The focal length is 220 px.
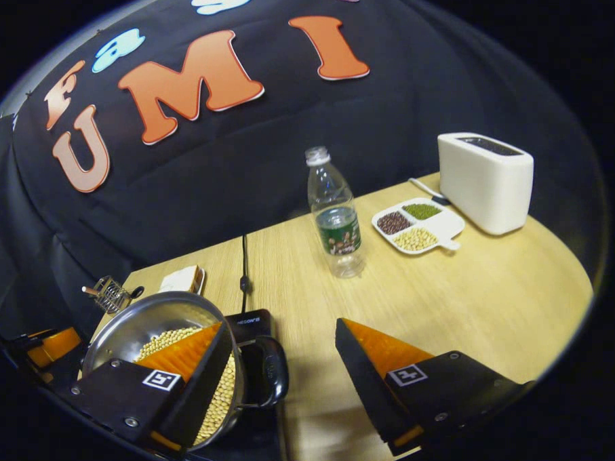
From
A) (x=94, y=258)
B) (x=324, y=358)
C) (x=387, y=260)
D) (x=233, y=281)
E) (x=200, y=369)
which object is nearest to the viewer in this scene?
(x=200, y=369)

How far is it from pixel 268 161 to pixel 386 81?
17.65 inches

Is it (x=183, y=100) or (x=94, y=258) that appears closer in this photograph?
(x=183, y=100)

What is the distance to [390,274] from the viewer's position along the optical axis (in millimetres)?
318

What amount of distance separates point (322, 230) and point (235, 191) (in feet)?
1.150

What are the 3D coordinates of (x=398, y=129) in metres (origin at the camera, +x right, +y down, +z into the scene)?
(0.279, -0.332, 0.539)

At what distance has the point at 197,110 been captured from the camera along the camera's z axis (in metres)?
0.397

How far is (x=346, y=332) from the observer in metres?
0.127

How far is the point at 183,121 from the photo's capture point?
403 mm

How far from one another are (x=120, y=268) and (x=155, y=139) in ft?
1.762

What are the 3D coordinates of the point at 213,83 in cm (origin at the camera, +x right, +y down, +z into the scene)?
(-20.6, -40.1, 36.8)

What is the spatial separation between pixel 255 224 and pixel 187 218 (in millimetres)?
204

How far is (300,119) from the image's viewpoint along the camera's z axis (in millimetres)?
486

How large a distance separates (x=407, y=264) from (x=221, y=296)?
13.54 inches

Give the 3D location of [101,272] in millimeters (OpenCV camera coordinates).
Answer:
(-750, 181, 513)

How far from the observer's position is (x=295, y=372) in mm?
217

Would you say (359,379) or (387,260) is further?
(387,260)

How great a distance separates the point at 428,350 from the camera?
0.622ft

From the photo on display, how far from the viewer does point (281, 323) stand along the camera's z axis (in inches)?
11.69

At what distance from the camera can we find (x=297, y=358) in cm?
23.6

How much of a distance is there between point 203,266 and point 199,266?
1.4 cm

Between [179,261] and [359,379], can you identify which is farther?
[179,261]

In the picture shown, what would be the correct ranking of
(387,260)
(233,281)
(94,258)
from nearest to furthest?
(387,260)
(233,281)
(94,258)
